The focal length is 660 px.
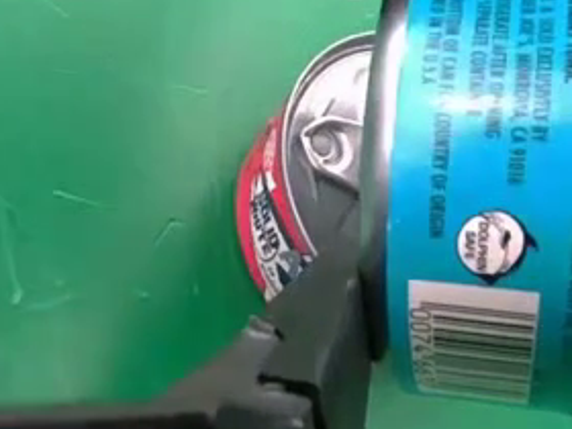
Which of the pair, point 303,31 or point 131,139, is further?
point 303,31

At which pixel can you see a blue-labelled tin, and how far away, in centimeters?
(505,139), 7.9 centimeters

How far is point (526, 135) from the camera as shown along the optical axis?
0.256 feet

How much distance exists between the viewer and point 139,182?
16.8cm

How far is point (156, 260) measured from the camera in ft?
0.533

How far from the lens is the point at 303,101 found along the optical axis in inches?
6.14

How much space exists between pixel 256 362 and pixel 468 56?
45mm

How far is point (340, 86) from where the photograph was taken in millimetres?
161

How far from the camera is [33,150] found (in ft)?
0.532

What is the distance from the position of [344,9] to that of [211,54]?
0.178ft

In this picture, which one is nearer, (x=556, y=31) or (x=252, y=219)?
(x=556, y=31)

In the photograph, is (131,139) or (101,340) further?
(131,139)

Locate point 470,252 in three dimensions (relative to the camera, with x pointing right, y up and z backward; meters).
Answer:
(0.023, -0.005, -0.082)

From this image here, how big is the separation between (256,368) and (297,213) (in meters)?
0.077

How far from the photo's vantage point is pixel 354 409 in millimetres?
81

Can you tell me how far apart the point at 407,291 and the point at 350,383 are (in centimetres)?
1.7

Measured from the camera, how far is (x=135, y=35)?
0.184 meters

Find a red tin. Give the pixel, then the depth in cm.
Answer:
(295,188), 14.5 cm

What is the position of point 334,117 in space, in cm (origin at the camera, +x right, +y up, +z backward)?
(1.2, 2.3, -15.7)
